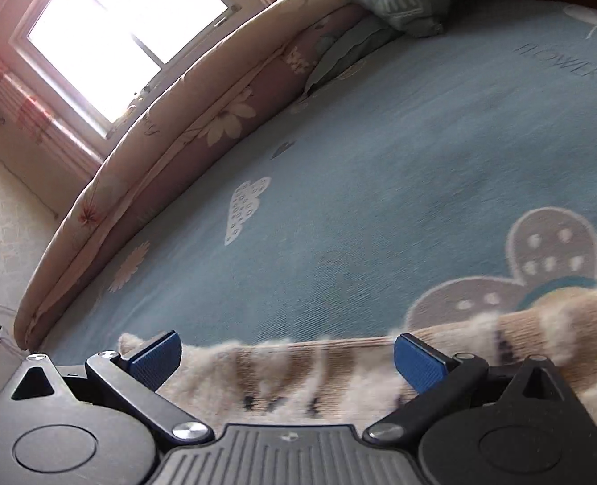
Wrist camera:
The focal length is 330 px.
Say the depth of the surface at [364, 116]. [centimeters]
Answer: About 36.0cm.
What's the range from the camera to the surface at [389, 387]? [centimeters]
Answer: About 13.1cm.
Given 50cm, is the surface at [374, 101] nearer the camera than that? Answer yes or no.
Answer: Yes.
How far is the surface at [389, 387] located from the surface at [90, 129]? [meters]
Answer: About 2.777m.
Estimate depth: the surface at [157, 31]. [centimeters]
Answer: About 186.9cm.
